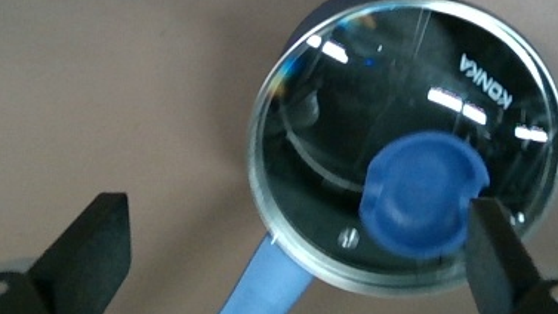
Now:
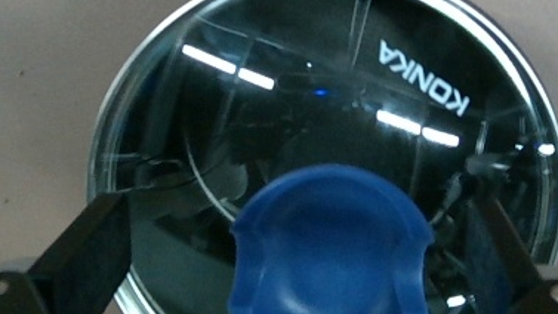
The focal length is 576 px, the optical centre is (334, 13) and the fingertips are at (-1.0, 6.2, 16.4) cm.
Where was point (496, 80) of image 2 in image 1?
[530, 87]
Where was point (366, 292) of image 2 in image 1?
[441, 209]
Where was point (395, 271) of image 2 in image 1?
[460, 199]
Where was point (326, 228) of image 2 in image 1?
[427, 169]
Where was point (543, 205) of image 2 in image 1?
[546, 171]
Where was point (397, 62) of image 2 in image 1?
[470, 70]
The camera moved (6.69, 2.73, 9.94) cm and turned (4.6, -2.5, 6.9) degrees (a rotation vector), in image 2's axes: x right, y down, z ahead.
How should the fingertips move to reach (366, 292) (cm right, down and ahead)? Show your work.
In image 1: (441, 209)
Lens distortion: small
Corrected for the turn = (441, 209) rotated by (-4.6, 2.5, -6.9) degrees = (498, 248)
Parallax in x = 498 - 366 = 132 px
Pixels from centre = 498 - 334 = 164 px
Depth = (focal length * move right - pixels from centre * move ahead) / parallax = (576 * 6.69 - 164 * 9.94) / 132 = (3853.44 - 1630.16) / 132 = 2223.28 / 132 = 16.8 cm
Right of the camera = (x - centre x) * depth / focal length = (366 - 334) * 16.8 / 576 = 0.9 cm
Down from the camera = (y - centre y) * depth / focal length = (292 - 13) * 16.8 / 576 = 8.1 cm
Offset = (right, down, depth) - fingertips = (0.9, 8.1, 16.8) - (-1.0, 6.2, 16.4) = (1.9, 1.9, 0.4) cm
Between the fingers? no
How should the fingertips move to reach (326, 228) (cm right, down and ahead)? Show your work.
In image 1: (427, 169)
Lens distortion: small
Corrected for the turn = (427, 169) rotated by (-4.6, 2.5, -6.9) degrees = (477, 207)
Parallax in x = 477 - 326 = 151 px
Pixels from centre = 477 - 334 = 143 px
Depth = (focal length * move right - pixels from centre * move ahead) / parallax = (576 * 6.69 - 143 * 9.94) / 151 = (3853.44 - 1421.42) / 151 = 2432.02 / 151 = 16.1 cm
Right of the camera = (x - centre x) * depth / focal length = (326 - 334) * 16.1 / 576 = -0.2 cm
Down from the camera = (y - centre y) * depth / focal length = (228 - 13) * 16.1 / 576 = 6.0 cm
Offset = (right, down, depth) - fingertips = (-0.2, 6.0, 16.1) - (-1.0, 6.2, 16.4) = (0.8, -0.2, -0.3) cm
Between the fingers? yes
